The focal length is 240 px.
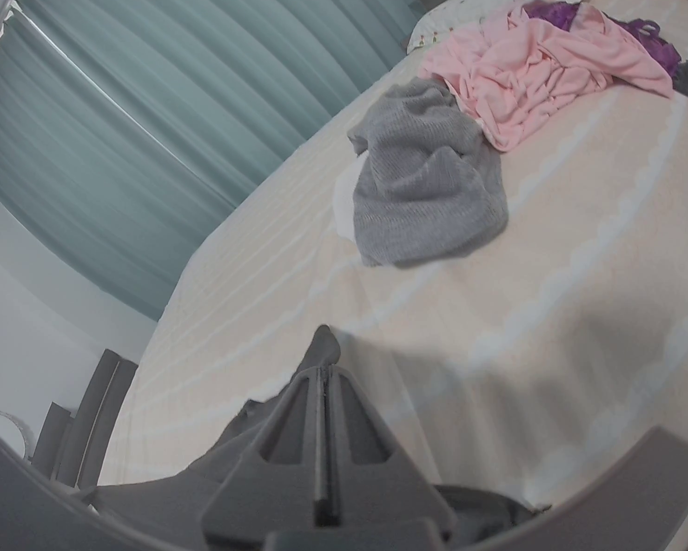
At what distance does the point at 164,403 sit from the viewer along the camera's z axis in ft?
1.208

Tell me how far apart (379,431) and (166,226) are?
6.271 feet

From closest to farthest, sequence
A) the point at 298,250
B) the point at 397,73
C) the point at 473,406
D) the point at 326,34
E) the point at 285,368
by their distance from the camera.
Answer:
the point at 473,406 → the point at 285,368 → the point at 298,250 → the point at 397,73 → the point at 326,34

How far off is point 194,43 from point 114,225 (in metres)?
1.439

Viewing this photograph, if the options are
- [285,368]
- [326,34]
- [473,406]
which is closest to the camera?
[473,406]

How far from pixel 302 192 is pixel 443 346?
0.460 m

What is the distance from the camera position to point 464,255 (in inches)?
6.92

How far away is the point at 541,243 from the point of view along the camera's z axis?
14.0 centimetres

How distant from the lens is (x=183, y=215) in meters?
1.398

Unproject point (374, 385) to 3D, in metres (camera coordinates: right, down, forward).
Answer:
(0.022, 0.079, 0.167)

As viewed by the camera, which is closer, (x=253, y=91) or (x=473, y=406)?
(x=473, y=406)

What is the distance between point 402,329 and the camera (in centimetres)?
17.9

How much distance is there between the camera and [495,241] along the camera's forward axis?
0.165m

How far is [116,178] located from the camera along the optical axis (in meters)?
1.118

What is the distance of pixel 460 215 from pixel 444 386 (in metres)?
0.113

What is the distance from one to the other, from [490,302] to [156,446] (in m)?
0.525

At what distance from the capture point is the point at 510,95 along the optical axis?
17.4cm

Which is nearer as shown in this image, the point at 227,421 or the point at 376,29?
the point at 227,421

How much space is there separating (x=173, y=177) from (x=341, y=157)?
134.0cm

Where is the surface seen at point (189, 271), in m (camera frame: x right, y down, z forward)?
(-0.710, -0.004, 0.980)

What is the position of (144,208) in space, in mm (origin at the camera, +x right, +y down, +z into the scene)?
(-1394, -439, 1303)

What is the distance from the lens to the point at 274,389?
0.742ft
